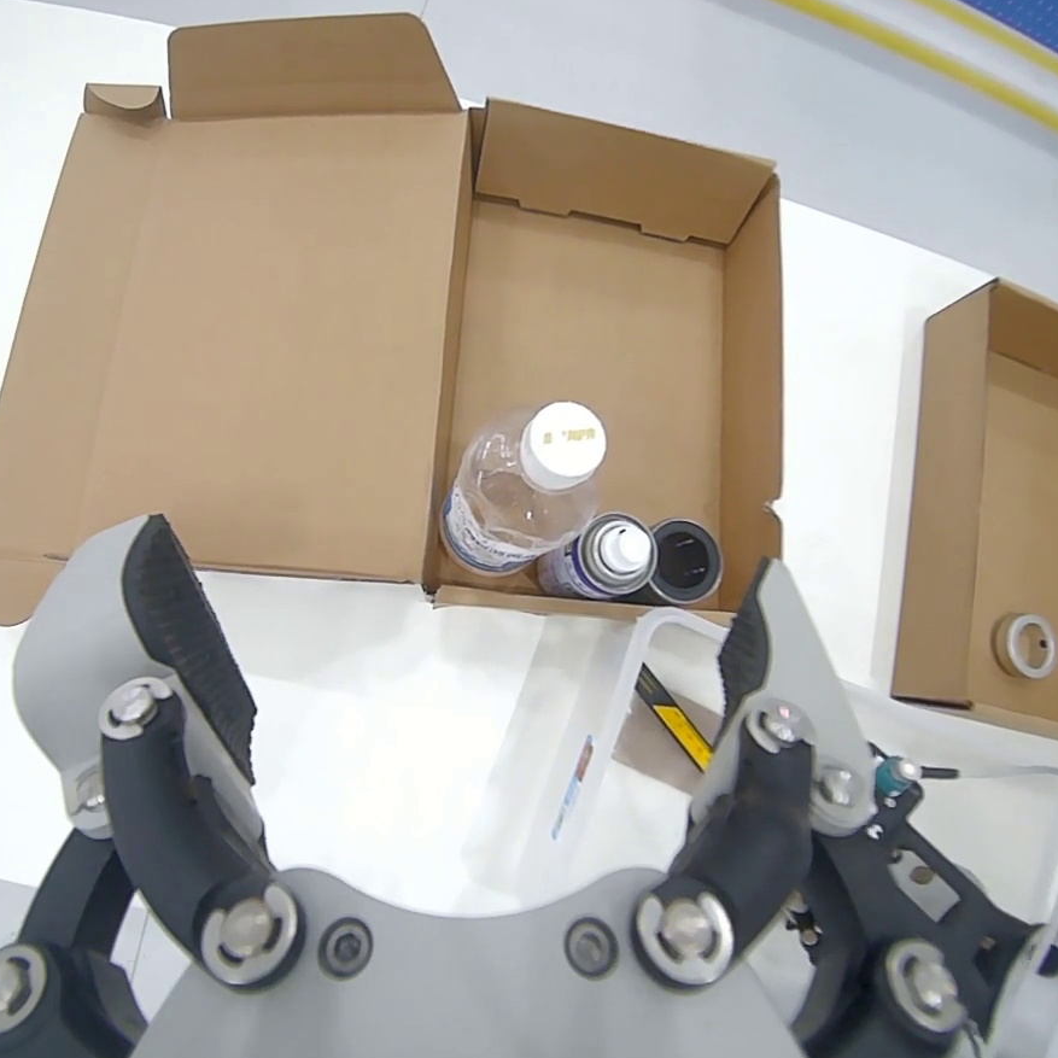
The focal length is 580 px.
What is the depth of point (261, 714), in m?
0.357
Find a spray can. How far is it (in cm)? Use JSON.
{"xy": [609, 544], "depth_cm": 29.3}
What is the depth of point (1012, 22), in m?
1.614
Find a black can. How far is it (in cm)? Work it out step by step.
Position in the image: (685, 557)
Opposite edges: (664, 604), (699, 525)
Size in the image = sqrt((699 - 664)^2 + (604 - 525)^2) = 86 px
Real size: about 5.2 cm
Distance from the camera = focal length * real size / size in the image = 580 * 5.2 / 86 = 35.1 cm
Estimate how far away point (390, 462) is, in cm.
32.7
